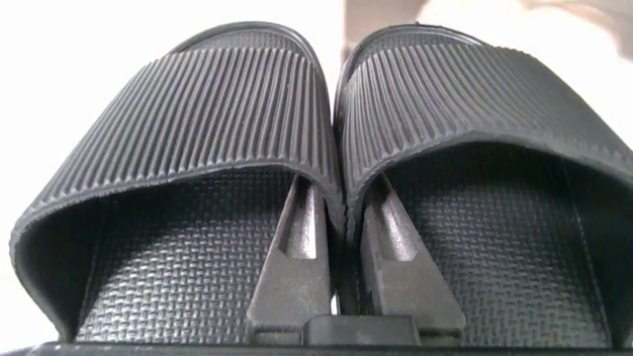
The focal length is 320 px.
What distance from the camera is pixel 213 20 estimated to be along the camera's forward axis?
421 mm

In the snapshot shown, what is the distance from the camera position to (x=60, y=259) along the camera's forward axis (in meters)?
0.097

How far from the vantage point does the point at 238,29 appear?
6.12 inches
